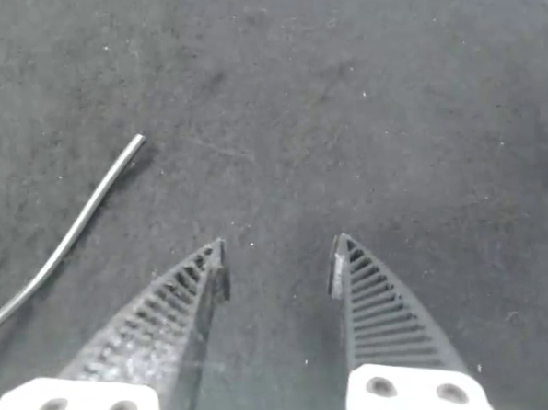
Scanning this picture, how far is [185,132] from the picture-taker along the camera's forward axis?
0.612 feet

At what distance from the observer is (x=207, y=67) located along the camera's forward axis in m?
0.20

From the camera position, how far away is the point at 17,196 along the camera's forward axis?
18.0 centimetres

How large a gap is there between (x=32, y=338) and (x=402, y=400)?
0.14 meters

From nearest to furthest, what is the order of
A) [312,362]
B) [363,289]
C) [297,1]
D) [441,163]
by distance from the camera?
[363,289]
[312,362]
[441,163]
[297,1]

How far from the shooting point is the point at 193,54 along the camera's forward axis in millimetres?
199

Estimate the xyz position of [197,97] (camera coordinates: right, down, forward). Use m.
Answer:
(-0.035, -0.050, 0.192)

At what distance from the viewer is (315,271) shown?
16.5 cm

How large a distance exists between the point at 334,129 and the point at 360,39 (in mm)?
49

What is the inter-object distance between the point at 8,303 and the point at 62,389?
0.366 ft

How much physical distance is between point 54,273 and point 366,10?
184mm

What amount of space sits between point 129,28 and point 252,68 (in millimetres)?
66

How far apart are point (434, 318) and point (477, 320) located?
0.02 meters

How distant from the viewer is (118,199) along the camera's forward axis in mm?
178

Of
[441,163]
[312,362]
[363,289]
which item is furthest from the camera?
[441,163]

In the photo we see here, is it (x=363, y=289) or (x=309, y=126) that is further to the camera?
(x=309, y=126)

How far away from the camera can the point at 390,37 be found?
19.8cm

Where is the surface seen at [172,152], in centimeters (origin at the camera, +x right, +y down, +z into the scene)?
(-4.5, -2.3, 18.4)

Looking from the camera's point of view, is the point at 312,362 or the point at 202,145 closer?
the point at 312,362

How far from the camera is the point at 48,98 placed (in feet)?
0.64

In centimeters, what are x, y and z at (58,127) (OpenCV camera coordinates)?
(-9.8, -3.6, 19.0)

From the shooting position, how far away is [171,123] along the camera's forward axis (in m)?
0.19

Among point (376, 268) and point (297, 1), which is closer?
point (376, 268)
